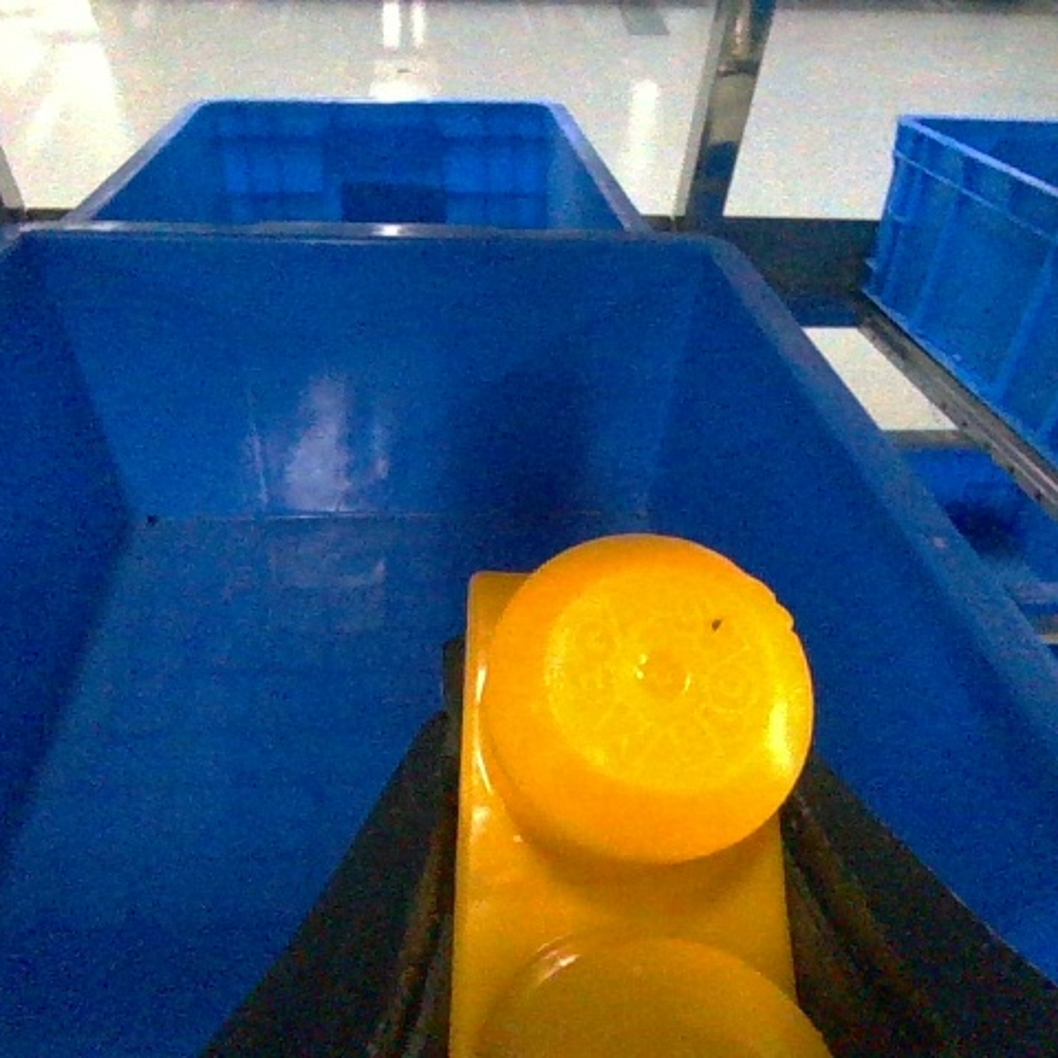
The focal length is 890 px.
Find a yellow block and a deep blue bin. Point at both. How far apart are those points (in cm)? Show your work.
Yellow block: at (640, 704), depth ~ 6.9 cm
Deep blue bin: at (234, 159), depth ~ 79.8 cm
Difference in the image plane ~ 44.5 cm
Depth difference = 79.8 - 6.9 = 72.9 cm
Straight-line distance = sqrt(difference in the image plane**2 + depth difference**2) = sqrt(44.5**2 + 72.9**2) = 85.4 cm
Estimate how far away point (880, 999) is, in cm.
7.0
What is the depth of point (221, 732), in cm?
40.8
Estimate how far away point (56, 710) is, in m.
0.398
